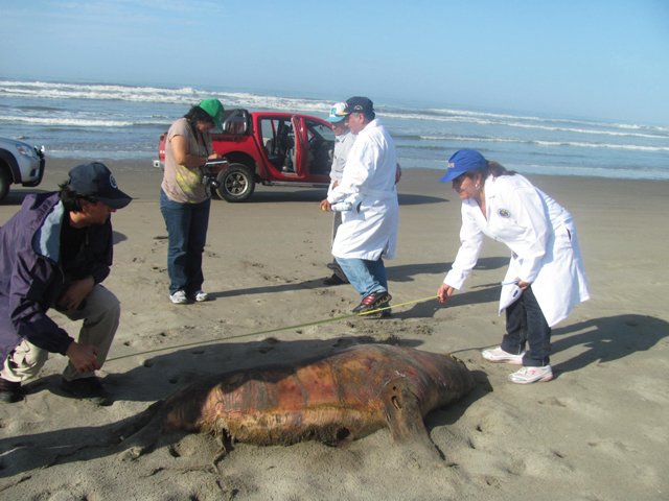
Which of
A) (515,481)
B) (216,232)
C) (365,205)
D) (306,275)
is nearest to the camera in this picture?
(515,481)

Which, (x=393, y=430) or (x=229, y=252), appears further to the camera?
(x=229, y=252)

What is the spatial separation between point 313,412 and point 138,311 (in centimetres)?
260

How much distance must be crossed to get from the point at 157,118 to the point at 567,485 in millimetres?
25512

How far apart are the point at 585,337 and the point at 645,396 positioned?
1161 mm

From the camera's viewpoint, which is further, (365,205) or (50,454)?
(365,205)

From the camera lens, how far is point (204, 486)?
3.29 meters

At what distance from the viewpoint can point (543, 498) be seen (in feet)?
10.9

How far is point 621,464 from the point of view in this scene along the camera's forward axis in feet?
11.9

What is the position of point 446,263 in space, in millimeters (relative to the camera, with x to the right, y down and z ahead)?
(1397, 162, 8117)

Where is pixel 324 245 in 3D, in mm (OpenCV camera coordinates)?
(-132, -63, 8695)

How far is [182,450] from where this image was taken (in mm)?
3633

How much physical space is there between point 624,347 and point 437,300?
1.80 m

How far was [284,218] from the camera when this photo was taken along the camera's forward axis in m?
10.4

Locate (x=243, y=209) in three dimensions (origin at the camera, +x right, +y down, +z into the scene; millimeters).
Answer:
(-1572, -710, 11219)

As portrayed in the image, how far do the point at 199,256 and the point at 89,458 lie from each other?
2.87 meters

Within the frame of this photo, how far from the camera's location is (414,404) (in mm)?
3916

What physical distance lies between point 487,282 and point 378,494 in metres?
4.40

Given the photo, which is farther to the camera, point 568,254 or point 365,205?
point 365,205

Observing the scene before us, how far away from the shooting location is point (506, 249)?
9000mm

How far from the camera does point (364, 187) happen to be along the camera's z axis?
5.80 m

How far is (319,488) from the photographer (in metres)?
3.32

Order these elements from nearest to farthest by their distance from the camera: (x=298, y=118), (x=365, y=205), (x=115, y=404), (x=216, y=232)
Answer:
(x=115, y=404) → (x=365, y=205) → (x=216, y=232) → (x=298, y=118)
